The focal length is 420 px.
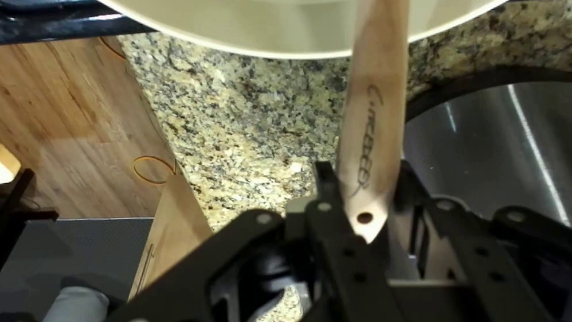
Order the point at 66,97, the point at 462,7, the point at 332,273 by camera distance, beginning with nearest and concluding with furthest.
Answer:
the point at 332,273
the point at 462,7
the point at 66,97

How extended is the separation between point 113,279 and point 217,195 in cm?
273.3

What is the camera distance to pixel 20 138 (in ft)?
5.996

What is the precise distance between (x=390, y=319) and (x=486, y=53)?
31.6 cm

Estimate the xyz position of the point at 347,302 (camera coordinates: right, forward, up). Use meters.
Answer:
(0.012, 0.080, -0.027)

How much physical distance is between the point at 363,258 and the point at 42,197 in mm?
2446

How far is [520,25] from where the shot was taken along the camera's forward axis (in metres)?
0.312

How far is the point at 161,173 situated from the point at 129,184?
8.34 inches

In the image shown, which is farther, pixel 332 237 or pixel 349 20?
pixel 349 20

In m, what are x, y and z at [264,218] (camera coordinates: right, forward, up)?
(-0.006, 0.120, -0.016)

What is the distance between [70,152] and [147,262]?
0.719 m

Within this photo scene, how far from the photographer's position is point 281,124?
409mm

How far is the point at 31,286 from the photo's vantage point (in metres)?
3.114

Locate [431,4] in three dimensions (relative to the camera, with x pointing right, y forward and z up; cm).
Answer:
(6.6, 19.0, 7.1)

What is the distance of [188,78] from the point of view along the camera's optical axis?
0.375 meters

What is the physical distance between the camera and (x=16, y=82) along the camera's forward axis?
5.185 ft

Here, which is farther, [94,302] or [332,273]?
[94,302]

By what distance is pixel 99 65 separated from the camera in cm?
148.6

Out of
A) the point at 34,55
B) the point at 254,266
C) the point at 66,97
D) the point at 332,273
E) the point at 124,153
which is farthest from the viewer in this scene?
the point at 124,153

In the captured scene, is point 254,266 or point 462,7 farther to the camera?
point 462,7

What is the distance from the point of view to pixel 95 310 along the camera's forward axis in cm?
303.3

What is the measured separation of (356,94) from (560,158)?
7.25 inches

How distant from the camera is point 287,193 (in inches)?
19.60
